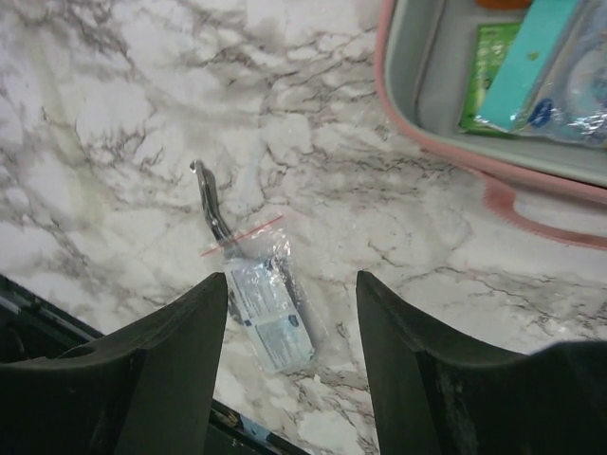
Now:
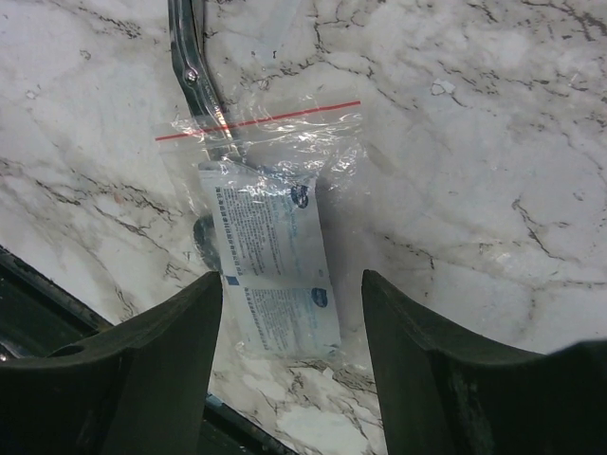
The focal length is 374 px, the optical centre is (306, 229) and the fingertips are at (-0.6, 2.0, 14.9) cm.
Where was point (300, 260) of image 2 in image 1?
[277, 300]
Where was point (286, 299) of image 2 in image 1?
[277, 326]
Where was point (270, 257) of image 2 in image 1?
[263, 302]
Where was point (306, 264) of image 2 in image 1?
[281, 302]
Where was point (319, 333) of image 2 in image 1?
[300, 346]
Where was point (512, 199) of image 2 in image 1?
[367, 242]
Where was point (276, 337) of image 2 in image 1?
[278, 356]
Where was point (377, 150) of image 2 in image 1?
[300, 235]
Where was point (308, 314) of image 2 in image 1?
[290, 333]
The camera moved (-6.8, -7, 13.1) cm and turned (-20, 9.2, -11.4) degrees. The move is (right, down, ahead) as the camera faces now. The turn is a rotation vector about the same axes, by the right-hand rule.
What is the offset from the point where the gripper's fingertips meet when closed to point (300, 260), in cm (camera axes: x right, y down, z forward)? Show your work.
Same point in image 1: (277, 300)
Lens distortion: small
With the camera's turn undone = (277, 300) rotated by (20, -9.2, 11.4) degrees = (214, 155)
Disparity in y = 155 - 260 = -105 px
Pixels from centre = 155 - 229 = -74 px
Depth = (focal length * move down - pixels from centre * move ahead) / disparity = (374 * (-7) - (-74) * 13.1) / (-105) = (-2618 - (-969.4)) / (-105) = -1648.6 / (-105) = 15.7 cm
Right of the camera = (x - centre x) * depth / focal length = (300 - 306) * 15.7 / 374 = -0.3 cm
Down from the camera = (y - centre y) * depth / focal length = (260 - 229) * 15.7 / 374 = 1.3 cm
From the fingertips = (right, down, depth) - fingertips = (-0.3, 1.3, 15.7) - (-0.6, 2.0, 14.9) = (0.3, -0.7, 0.8) cm
If I closed now, would that point be between the fingertips? maybe
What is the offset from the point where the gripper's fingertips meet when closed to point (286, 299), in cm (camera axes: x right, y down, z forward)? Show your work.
Same point in image 1: (277, 326)
Lens distortion: small
With the camera's turn undone = (277, 326) rotated by (20, -9.2, 11.4) degrees = (211, 181)
Disparity in y = 181 - 299 = -118 px
Pixels from centre = 181 - 229 = -48 px
Depth = (focal length * move down - pixels from centre * move ahead) / disparity = (374 * (-7) - (-48) * 13.1) / (-118) = (-2618 - (-628.8)) / (-118) = -1989.2 / (-118) = 16.9 cm
Right of the camera = (x - centre x) * depth / focal length = (286 - 306) * 16.9 / 374 = -0.9 cm
Down from the camera = (y - centre y) * depth / focal length = (299 - 229) * 16.9 / 374 = 3.2 cm
From the fingertips = (right, down, depth) - fingertips = (-0.9, 3.2, 16.9) - (-0.6, 2.0, 14.9) = (-0.3, 1.2, 2.0) cm
If I closed now, would that point be between the fingertips? no
